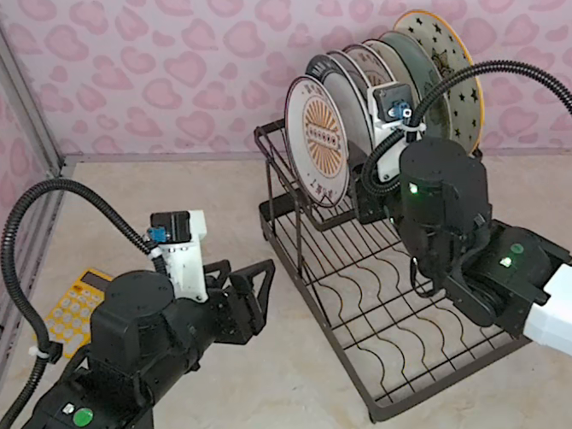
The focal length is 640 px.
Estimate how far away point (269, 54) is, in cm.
109.4
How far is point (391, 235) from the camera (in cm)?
107.7
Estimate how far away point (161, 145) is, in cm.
125.2
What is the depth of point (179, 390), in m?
0.941
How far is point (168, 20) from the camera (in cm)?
104.8
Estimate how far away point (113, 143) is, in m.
1.245
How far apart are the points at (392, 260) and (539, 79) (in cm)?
56.5
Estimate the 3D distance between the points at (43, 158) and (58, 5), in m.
0.334
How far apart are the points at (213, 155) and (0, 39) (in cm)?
41.5
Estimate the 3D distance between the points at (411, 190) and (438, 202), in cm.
2.4
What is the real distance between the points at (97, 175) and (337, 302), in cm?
54.4
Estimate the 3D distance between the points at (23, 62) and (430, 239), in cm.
86.7
